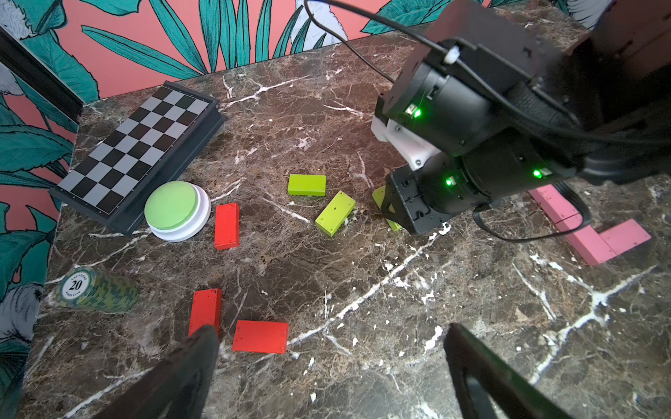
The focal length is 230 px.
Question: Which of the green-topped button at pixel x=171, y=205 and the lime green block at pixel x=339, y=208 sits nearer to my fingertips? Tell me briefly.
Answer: The lime green block.

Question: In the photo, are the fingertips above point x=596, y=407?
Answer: Yes.

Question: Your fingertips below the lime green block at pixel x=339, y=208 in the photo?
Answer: Yes.

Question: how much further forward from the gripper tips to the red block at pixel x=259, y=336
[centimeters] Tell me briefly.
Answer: 11.5 cm more.

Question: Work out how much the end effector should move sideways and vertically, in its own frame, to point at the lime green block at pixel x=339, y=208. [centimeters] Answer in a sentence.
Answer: To center the lime green block at pixel x=339, y=208 on the tool axis, the gripper moves 1.4 cm right and 7.2 cm down.

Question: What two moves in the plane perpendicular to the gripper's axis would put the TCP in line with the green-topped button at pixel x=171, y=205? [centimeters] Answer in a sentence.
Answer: Move the gripper 22.1 cm left and 6.2 cm down.

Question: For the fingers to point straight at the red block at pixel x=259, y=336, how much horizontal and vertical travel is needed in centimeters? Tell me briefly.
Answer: 8.1 cm left and 16.3 cm down, roughly.

